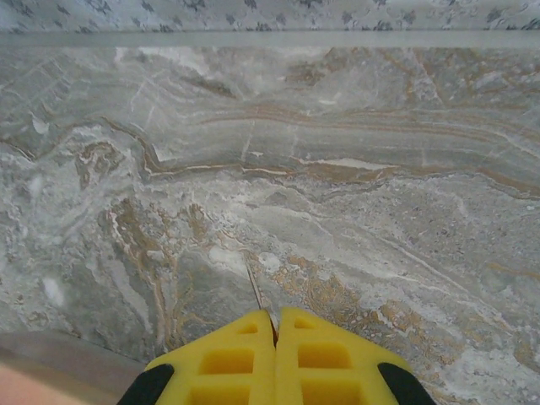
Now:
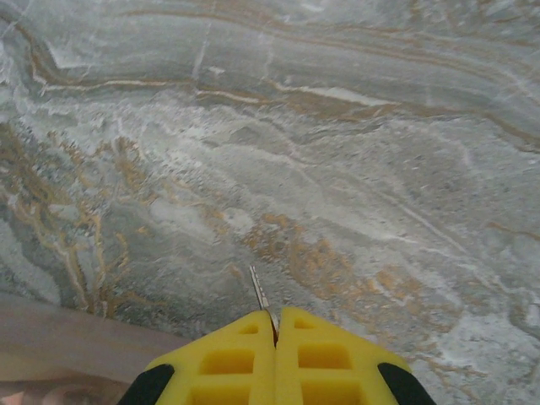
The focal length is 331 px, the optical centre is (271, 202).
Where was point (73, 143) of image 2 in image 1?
[164, 209]
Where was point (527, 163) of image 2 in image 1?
[524, 209]
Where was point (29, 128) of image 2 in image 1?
[140, 201]
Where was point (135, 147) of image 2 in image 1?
[201, 210]
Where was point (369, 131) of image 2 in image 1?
[372, 189]
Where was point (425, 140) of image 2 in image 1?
[422, 194]
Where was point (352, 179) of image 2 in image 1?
[358, 228]
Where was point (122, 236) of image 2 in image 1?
[190, 273]
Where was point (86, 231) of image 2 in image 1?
[167, 269]
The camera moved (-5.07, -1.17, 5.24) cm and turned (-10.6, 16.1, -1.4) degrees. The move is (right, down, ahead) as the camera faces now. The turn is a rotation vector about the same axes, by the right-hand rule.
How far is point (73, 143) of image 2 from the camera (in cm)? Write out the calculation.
In image 1: (164, 209)
Lens distortion: small
Corrected for the turn = (164, 209) rotated by (10.6, -16.1, 1.4) degrees = (45, 139)
Shift in x = 45 - 73 = -28 px
Pixels from centre = 45 - 271 = -226 px
Depth = (focal length × move right - pixels from centre × move ahead) / shift = (331 × (-5.07) - (-226) × 5.24) / (-28) = (-1678.17 - (-1184.24)) / (-28) = -493.93 / (-28) = 17.6 cm
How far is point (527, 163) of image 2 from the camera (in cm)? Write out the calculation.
In image 1: (524, 209)
Lens distortion: small
Corrected for the turn = (524, 209) rotated by (10.6, -16.1, 1.4) degrees = (402, 155)
Shift in x = 402 - 527 = -125 px
Pixels from centre = 402 - 271 = 131 px
Depth = (focal length × move right - pixels from centre × move ahead) / shift = (331 × (-5.07) - 131 × 5.24) / (-125) = (-1678.17 - 686.44) / (-125) = -2364.61 / (-125) = 18.9 cm
